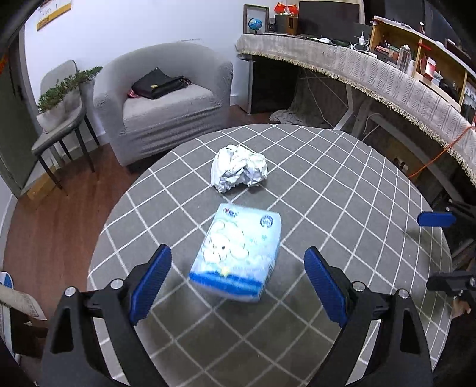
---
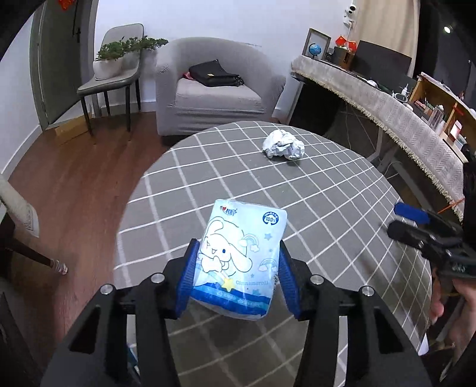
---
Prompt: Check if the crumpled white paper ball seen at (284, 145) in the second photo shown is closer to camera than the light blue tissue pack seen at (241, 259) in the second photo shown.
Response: No

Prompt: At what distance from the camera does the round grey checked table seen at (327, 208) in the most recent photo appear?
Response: It's about 212mm away.

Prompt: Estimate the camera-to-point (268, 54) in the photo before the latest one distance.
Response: Somewhere near 947mm.

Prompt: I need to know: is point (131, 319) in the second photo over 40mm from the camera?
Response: Yes

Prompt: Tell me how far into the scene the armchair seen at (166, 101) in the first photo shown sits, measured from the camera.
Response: About 782mm from the camera.

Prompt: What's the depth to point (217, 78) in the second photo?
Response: Roughly 931mm from the viewpoint.

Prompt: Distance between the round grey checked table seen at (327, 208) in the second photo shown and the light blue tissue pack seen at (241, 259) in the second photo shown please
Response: My estimate is 159mm.

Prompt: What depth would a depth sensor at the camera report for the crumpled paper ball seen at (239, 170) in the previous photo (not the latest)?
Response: Estimated at 169mm.

